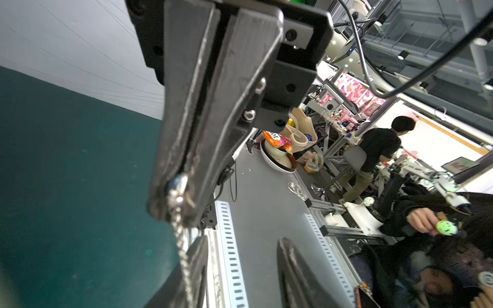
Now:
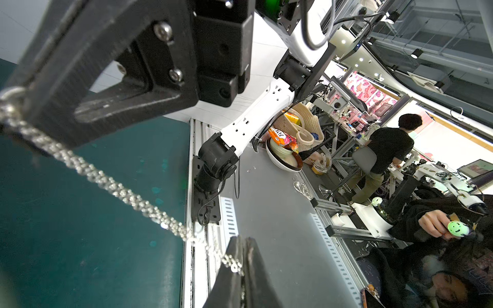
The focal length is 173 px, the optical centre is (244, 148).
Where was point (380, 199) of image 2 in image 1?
[372, 199]
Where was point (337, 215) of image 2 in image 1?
[330, 214]
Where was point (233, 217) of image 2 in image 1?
[229, 220]
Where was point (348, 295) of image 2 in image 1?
[342, 293]
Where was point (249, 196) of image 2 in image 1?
[245, 198]
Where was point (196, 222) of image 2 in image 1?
[193, 228]
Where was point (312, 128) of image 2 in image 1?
[305, 129]
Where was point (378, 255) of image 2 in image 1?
[370, 252]
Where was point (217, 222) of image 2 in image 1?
[214, 227]
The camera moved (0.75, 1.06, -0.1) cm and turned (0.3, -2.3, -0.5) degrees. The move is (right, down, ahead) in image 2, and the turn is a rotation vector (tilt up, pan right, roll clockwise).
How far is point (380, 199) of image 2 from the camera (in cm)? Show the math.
Same point in image 1: (372, 199)
Lens distortion: small
Corrected for the turn = (372, 199) rotated by (-0.3, 2.3, 0.5) degrees = (383, 203)
Parallax in y = 203 - 199 = 4 px, too small to triangulate
Depth ≈ 78.0 cm
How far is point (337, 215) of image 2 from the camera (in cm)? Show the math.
Same point in image 1: (330, 214)
Lens distortion: small
Corrected for the turn = (330, 214) rotated by (-0.3, 2.3, 0.5) degrees = (338, 217)
Parallax in y = 217 - 215 = 2 px, too small to triangulate
Depth ≈ 69.9 cm
